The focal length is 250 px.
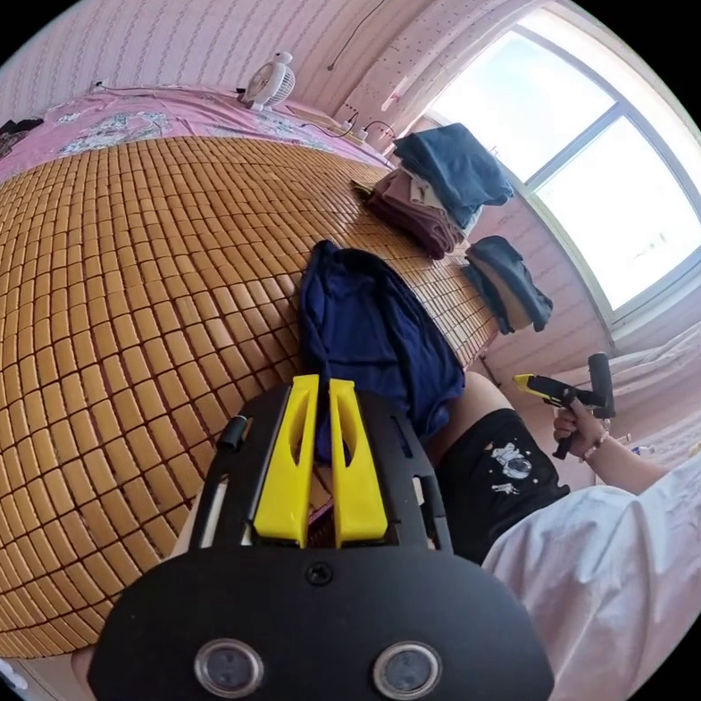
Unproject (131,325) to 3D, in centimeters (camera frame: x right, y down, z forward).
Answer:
(-21.2, -3.1, 18.7)

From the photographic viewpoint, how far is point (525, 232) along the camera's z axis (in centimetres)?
115.8

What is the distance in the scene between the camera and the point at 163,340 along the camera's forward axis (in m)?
0.203

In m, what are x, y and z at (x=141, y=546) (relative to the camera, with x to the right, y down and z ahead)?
(-0.160, 0.148, 0.110)

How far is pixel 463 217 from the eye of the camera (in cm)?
52.8

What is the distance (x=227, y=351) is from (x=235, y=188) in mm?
337

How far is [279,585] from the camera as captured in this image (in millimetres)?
37

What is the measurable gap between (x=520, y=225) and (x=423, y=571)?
166.2cm

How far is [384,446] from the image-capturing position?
0.270 feet

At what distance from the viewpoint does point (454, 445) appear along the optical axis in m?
0.379

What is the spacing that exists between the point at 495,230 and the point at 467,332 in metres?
1.157

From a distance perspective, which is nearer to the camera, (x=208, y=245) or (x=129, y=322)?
(x=129, y=322)

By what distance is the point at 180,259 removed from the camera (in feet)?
0.838

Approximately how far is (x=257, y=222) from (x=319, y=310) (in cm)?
20.0

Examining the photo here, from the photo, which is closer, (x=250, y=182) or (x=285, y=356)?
(x=285, y=356)

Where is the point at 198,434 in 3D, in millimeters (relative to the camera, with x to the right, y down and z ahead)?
(-131, 71, 184)

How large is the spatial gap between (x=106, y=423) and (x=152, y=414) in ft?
0.143

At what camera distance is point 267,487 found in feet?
0.211

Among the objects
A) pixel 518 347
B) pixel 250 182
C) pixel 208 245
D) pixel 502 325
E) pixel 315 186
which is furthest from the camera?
pixel 518 347

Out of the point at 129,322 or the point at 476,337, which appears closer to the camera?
the point at 129,322

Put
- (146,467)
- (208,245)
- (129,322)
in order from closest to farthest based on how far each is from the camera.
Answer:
(146,467), (129,322), (208,245)

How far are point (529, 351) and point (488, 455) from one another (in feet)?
4.714

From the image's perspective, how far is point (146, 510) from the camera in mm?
128
